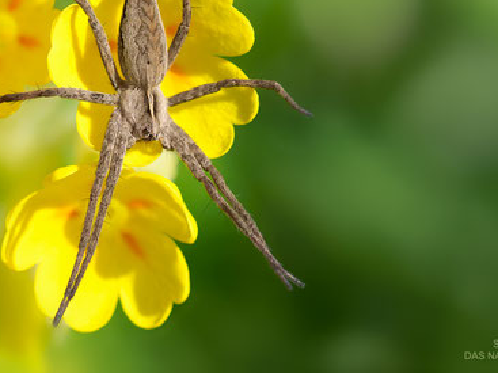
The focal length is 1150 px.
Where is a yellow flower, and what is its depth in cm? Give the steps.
Position in the image: (186, 67)
Endpoints: (69, 7), (257, 110)
Apparent size = √((257 - 69)² + (110 - 7)²) = 214 px
True size ≈ 1.4 cm
Depth = focal length × true size / apparent size = 1150 × 1.4 / 214 = 7.5 cm
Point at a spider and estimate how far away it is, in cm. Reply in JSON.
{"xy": [143, 105], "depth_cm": 8.0}
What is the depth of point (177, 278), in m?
0.078
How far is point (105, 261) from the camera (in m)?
0.079
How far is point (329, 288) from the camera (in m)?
0.089
